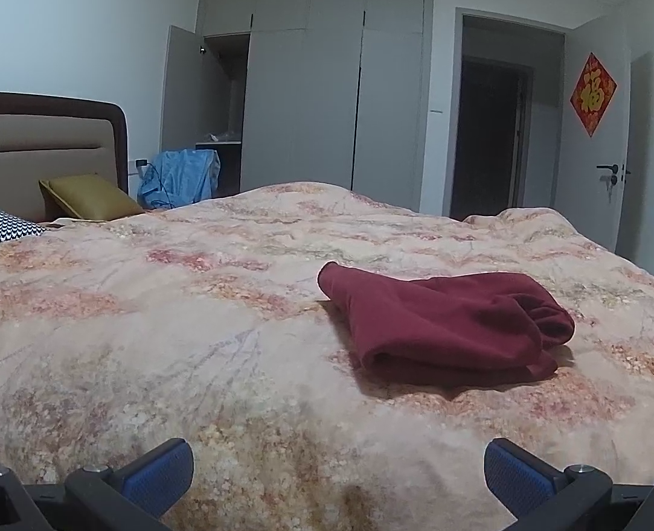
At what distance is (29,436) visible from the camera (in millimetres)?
310

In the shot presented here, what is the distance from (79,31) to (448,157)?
2.49m

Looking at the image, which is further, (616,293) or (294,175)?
(294,175)

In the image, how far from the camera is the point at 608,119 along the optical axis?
7.241 ft

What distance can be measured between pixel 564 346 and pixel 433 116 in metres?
2.81

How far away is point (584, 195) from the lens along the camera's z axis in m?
2.52

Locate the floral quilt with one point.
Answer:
(151,340)

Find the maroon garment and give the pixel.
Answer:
[444,327]

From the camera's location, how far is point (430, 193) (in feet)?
10.17

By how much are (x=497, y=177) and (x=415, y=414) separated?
464.9 centimetres

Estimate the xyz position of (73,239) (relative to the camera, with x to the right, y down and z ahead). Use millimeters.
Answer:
(-532, -72, 851)

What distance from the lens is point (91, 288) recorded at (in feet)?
1.90

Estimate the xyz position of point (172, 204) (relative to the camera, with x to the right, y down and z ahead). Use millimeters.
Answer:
(-985, -410, 2779)

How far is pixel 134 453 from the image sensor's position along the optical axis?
0.29 meters

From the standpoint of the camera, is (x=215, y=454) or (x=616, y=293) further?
(x=616, y=293)

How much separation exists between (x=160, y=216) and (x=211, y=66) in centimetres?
263.5

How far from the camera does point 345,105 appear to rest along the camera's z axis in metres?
3.07

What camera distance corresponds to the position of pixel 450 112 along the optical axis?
2974 mm
